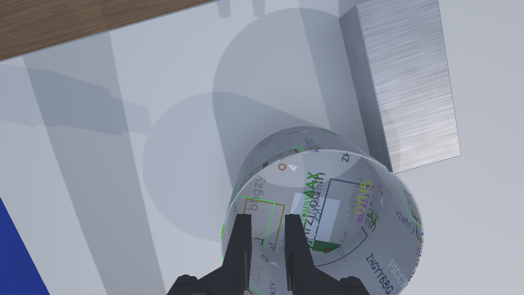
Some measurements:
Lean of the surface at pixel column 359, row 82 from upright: 0 degrees
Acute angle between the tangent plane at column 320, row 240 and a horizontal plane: 0 degrees
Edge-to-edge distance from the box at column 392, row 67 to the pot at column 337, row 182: 0.006 m
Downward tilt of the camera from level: 76 degrees
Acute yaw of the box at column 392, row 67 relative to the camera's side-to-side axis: 73 degrees
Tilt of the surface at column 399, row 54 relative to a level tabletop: 0 degrees
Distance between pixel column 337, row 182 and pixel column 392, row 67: 0.123 m
